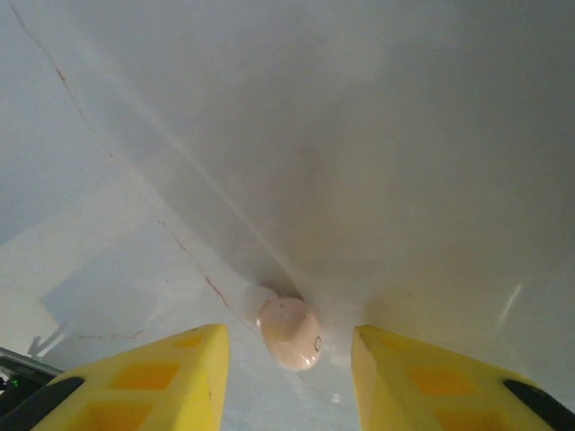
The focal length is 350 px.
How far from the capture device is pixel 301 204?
79mm

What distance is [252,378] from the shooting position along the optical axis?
142mm

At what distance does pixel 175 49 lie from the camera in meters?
0.071

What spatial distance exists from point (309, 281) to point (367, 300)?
16mm

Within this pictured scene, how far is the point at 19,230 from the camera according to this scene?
0.170 m

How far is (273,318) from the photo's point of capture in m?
0.091

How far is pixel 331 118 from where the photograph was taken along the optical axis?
6.4cm

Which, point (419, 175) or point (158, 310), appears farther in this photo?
point (158, 310)

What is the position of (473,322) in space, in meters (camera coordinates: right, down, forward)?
(0.041, 0.023, 0.075)

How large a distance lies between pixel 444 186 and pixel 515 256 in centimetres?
1.8

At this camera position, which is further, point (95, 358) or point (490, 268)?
point (95, 358)

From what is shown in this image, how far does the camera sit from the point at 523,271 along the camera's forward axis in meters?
0.063

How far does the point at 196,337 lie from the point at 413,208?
0.056m

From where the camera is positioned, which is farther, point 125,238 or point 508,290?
point 125,238

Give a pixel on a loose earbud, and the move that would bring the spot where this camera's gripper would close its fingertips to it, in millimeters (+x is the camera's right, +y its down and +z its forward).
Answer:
[289,335], offset (0, -4, -5)

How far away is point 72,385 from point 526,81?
0.087 meters

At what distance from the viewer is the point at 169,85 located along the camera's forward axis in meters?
0.077

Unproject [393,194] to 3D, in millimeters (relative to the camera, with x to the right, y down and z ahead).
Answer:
(21, -4, 67)
